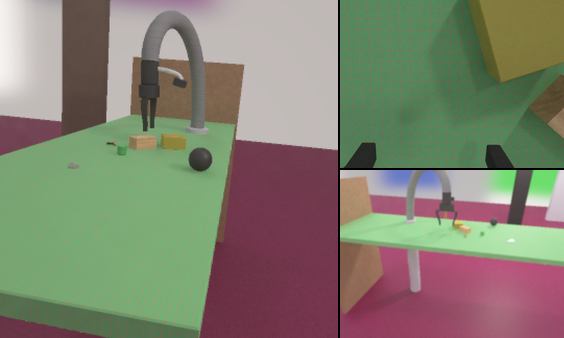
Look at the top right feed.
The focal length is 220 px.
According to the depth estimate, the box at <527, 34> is 14.4cm from the camera.
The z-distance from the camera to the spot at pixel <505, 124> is 20.0cm.
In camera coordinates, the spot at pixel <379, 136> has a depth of 19.4cm.
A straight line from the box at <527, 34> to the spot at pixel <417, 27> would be 8.2cm long.
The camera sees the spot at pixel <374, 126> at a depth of 19.1cm.
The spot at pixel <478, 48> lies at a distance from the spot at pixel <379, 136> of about 11.6cm.
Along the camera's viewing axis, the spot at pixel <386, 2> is 16.7cm out.
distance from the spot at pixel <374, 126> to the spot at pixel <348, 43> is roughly 7.4cm
